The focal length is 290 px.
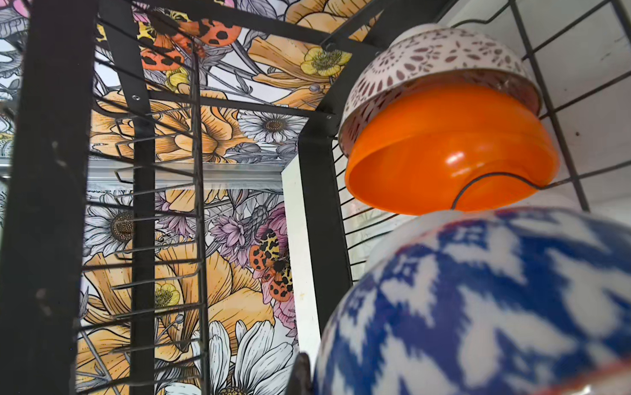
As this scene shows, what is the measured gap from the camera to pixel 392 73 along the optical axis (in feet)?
0.461

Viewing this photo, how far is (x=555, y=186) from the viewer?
168 mm

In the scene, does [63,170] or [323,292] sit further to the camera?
[323,292]

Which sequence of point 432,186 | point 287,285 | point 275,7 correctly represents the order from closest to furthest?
point 432,186
point 275,7
point 287,285

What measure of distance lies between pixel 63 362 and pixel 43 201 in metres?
0.038

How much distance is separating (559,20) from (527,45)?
0.63 inches

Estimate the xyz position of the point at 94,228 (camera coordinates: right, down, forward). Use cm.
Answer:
(-40.4, 5.4, 53.3)

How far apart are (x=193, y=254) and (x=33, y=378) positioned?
560mm

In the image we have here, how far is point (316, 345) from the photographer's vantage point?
19.55 inches

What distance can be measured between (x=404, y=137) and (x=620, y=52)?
4.13 inches

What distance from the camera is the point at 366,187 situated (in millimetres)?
197

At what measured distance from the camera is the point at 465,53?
0.130m

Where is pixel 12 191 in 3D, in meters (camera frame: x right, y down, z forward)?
(-0.076, -0.002, 0.073)

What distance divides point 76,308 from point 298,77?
0.361 m

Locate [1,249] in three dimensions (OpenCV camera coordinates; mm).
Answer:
(-75, 11, 69)

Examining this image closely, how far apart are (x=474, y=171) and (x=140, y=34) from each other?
1.074 feet

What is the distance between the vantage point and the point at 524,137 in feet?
0.412

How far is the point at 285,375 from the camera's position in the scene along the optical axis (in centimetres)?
60.1

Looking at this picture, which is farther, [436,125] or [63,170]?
[436,125]

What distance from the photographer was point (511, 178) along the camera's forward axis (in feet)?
0.585

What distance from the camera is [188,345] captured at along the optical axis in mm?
548

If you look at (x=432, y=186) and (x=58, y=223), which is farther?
(x=432, y=186)

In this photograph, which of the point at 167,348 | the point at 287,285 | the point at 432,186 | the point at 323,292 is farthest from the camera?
the point at 287,285
